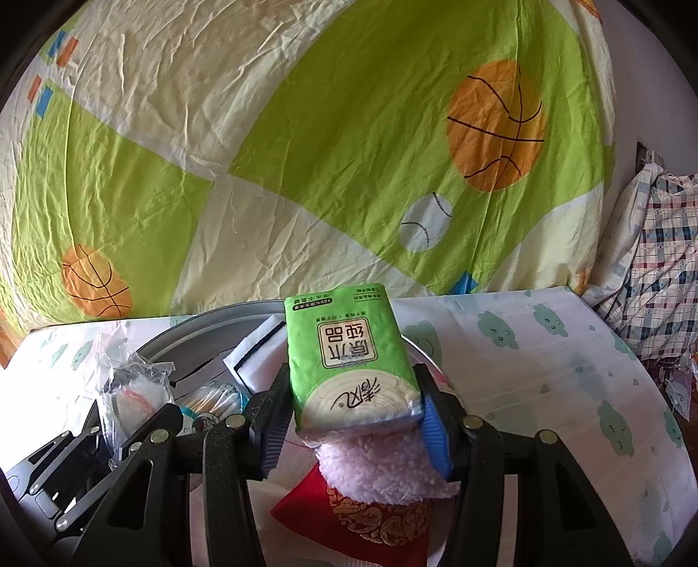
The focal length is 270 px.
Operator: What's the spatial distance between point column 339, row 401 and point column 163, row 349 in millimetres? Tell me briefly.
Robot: Looks like 189 millimetres.
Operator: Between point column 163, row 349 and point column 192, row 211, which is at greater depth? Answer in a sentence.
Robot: I think point column 192, row 211.
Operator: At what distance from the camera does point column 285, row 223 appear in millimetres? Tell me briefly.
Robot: Depth: 274 millimetres.
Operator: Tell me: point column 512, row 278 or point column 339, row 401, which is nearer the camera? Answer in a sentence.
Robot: Point column 339, row 401 sits closer.
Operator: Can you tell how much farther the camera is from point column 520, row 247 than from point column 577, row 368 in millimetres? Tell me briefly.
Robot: About 91 millimetres.
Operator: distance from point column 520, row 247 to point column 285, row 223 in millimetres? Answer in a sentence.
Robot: That's roughly 297 millimetres.
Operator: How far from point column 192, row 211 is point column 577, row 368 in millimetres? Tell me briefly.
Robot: Roughly 449 millimetres in a straight line.
